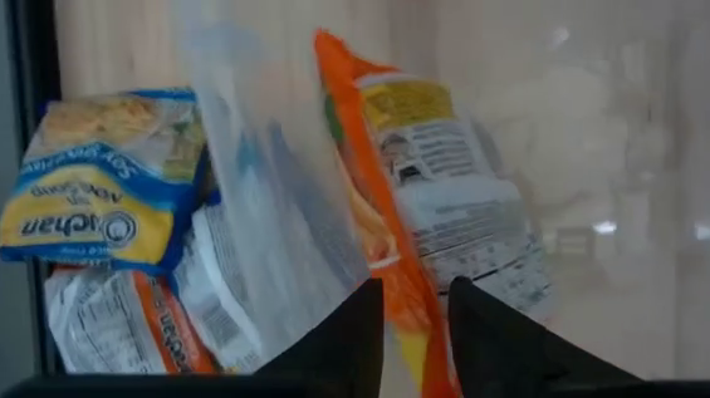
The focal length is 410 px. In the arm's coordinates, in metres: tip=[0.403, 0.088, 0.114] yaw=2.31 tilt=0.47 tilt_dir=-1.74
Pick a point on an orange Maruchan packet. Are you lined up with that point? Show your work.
Orange Maruchan packet: at (412, 239)
Going straight down, the gripper lands at: (422, 300)
Error right in the picture: about -0.003 m
Error up in the picture: about 0.016 m
Picture right, in the arm's axes = (cos(yaw), sin(yaw)) = (cos(2.31), sin(2.31)) = (-0.674, 0.739)
Picture up, in the arm's axes = (-sin(yaw), cos(yaw)) = (-0.739, -0.674)
Move = error right * picture right + error up * picture up = -0.003 * (-0.674, 0.739) + 0.016 * (-0.739, -0.674) = (-0.010, -0.013) m
Target = tip + move = (0.403, 0.088) + (-0.010, -0.013) = (0.393, 0.075) m
Distance to move = sqrt((-0.010)^2 + (-0.013)^2) = 0.016 m
Lined up (within 0.02 m)? 0.016 < 0.02, so yes
